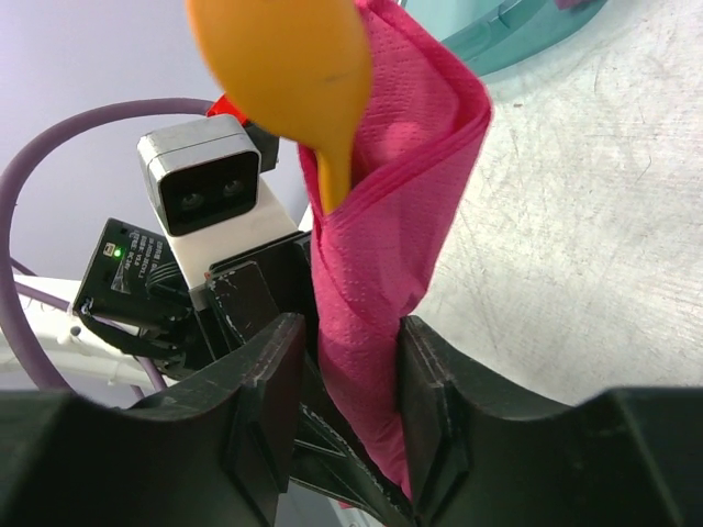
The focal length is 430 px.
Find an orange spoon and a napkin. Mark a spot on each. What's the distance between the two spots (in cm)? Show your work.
Orange spoon: pixel (289, 59), depth ≈ 7.3 cm
Napkin: pixel (421, 134), depth ≈ 9.6 cm
Difference in the image plane ≈ 2.7 cm
Depth difference = 9.6 − 7.3 = 2.3 cm
Straight-line distance = √(difference in the image plane² + depth difference²) = √(2.7² + 2.3²) = 3.5 cm
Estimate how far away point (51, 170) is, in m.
0.616
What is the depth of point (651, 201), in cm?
28.5
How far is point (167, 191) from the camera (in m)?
0.162
